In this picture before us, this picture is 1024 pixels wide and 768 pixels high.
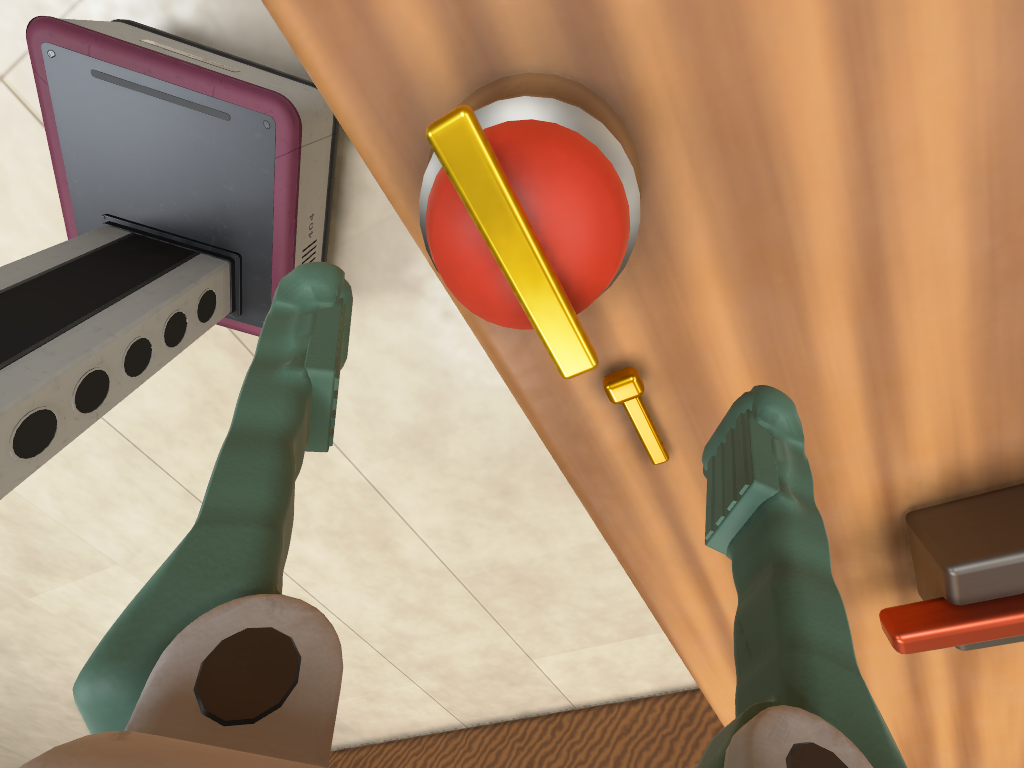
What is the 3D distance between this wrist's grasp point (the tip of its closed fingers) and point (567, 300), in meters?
0.051

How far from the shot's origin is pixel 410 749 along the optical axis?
2.358 meters

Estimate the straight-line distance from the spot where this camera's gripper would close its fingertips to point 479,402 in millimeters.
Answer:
1158

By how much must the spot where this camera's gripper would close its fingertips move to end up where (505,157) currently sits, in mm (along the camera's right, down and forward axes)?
(-10, -71, 31)

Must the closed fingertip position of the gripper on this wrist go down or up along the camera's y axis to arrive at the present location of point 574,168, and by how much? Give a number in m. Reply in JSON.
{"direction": "up", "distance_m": 0.068}

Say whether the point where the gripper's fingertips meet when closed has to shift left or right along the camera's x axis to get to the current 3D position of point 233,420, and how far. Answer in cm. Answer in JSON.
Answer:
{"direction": "left", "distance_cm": 5.3}

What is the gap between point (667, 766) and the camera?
1.825 m

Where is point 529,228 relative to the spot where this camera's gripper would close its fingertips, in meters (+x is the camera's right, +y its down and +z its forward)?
(-0.002, -0.047, 0.028)

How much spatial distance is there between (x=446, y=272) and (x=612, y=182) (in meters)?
0.068

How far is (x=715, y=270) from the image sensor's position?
26.2 centimetres

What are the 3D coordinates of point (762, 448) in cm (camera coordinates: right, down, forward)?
(5.6, 1.4, 11.3)

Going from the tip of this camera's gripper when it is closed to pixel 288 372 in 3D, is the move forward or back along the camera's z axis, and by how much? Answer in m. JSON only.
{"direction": "back", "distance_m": 0.044}

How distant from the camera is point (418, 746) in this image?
7.712 ft

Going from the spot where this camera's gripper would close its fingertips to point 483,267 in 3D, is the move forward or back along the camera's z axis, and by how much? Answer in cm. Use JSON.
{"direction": "forward", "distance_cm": 4.4}

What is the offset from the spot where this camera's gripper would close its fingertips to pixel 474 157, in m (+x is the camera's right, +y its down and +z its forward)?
(-0.019, -0.065, 0.016)

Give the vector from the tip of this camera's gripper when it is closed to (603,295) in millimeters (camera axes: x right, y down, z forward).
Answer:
(42, -44, 138)

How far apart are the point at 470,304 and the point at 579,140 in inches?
2.76

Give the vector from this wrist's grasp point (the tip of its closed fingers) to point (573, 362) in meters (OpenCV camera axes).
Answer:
(0.015, -0.004, 0.054)

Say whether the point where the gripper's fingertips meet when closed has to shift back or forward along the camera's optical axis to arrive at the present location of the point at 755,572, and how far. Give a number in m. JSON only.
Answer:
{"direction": "back", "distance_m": 0.039}

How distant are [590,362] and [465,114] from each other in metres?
0.093
